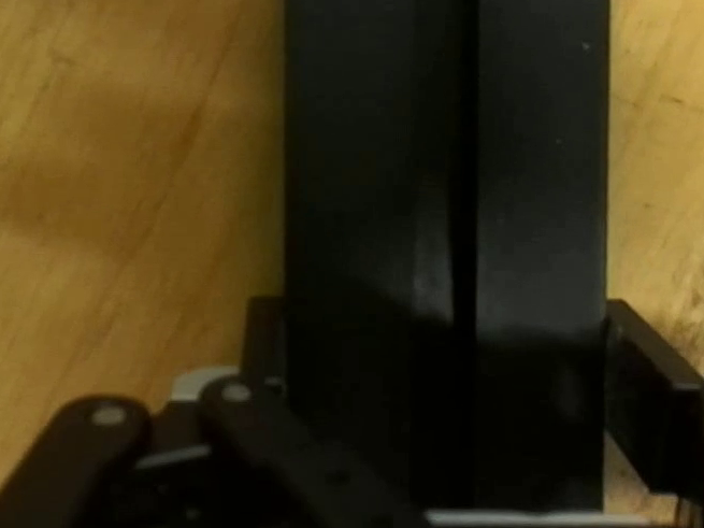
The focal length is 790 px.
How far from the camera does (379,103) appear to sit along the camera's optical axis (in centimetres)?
14.5

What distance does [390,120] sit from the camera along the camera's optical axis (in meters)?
0.145

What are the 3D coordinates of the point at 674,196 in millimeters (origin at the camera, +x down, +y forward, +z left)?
(-15, 177, -70)

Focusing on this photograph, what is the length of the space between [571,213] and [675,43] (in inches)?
2.13

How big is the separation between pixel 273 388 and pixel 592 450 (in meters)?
0.068

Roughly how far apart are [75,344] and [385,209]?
73mm

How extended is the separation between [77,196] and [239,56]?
0.045 m

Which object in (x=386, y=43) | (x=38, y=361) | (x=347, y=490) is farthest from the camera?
(x=38, y=361)

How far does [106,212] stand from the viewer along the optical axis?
0.538 ft

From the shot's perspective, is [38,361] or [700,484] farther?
[38,361]

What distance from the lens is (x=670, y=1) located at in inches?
6.86

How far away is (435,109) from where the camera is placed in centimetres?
15.8

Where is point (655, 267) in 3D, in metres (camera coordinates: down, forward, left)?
(0.001, 0.177, -0.066)

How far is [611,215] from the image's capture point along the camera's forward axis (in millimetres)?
176

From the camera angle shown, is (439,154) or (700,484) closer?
(700,484)

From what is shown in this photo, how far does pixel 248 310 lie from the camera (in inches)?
5.98

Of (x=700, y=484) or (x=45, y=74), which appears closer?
(x=700, y=484)

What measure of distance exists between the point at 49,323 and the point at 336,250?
65 mm

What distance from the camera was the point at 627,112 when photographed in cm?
17.5

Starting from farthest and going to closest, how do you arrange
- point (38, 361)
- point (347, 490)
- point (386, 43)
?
point (38, 361)
point (386, 43)
point (347, 490)

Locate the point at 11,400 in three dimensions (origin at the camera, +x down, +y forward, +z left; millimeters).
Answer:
(29, 164, 72)

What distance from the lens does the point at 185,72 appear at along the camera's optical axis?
0.538 feet
